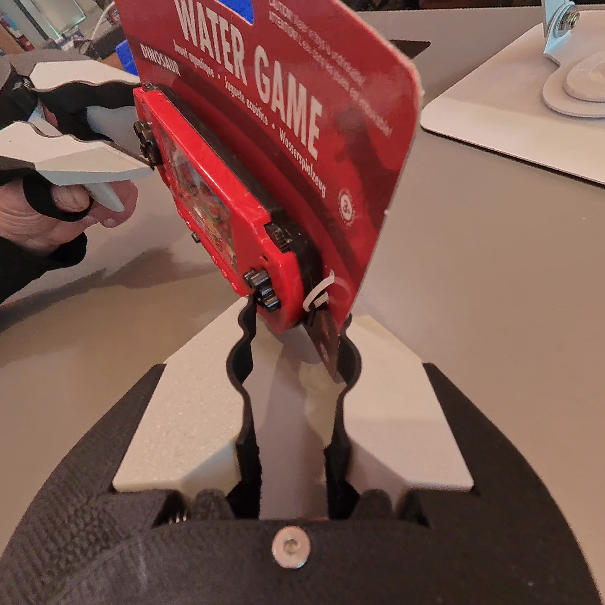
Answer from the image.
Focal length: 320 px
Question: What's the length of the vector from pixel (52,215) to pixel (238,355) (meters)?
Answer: ~0.216 meters

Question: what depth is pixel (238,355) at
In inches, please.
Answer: Close to 3.8 inches.

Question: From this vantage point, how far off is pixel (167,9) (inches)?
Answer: It's about 5.2 inches away.

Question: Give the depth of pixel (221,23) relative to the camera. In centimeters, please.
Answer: That's 10.8 centimeters.

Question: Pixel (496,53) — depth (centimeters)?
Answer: 32.0 centimeters, roughly.

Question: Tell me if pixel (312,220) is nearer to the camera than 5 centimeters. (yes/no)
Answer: no

